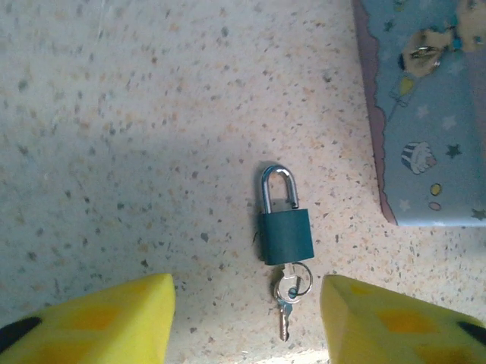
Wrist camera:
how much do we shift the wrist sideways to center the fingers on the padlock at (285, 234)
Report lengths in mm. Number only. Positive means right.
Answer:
+18
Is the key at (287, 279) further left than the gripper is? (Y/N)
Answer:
N
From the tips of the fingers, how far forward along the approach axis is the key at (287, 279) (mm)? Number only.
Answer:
41
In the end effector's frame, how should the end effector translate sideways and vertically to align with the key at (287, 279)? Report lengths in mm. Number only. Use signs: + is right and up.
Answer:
+20, -36
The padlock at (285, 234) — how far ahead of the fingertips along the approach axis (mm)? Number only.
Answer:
44
